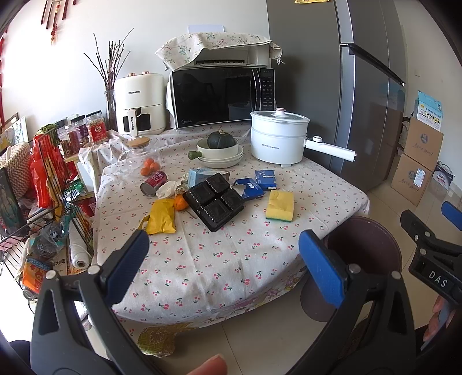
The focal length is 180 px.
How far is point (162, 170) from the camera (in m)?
0.636
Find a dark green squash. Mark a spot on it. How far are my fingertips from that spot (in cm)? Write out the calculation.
Where the fingertips would meet: at (223, 227), depth ≈ 13.1 cm
Dark green squash: at (221, 139), depth ≈ 61.0 cm
Forward = object depth − fingertip depth = 61.0 − 13.1 = 47.9 cm
Right of the fingertips ≈ -0.6 cm
Down from the fingertips ≈ -18.2 cm
Total distance = √(forward² + right² + down²) = √(47.9² + (-0.6)² + (-18.2)²) = 51.2 cm
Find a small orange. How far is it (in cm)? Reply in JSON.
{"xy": [180, 202], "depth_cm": 42.5}
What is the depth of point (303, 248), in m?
0.103
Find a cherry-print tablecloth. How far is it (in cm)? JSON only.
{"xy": [219, 259], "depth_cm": 31.5}
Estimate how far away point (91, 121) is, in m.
0.618
